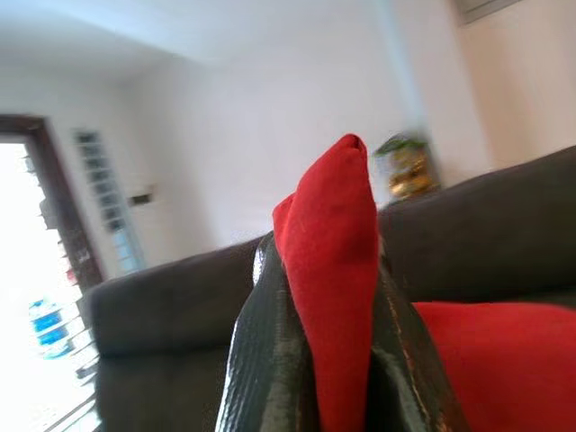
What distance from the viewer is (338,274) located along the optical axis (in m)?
0.057

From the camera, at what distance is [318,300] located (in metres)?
0.057

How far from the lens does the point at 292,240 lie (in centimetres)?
6.4

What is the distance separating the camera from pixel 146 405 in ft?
2.803

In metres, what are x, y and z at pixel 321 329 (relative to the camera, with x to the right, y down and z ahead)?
(0.005, 0.018, 0.056)

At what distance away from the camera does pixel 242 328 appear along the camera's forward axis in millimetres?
64

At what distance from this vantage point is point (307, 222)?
0.205ft

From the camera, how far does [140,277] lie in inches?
35.61

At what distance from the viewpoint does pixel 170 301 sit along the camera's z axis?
0.848 m

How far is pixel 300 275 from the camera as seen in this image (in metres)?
0.059
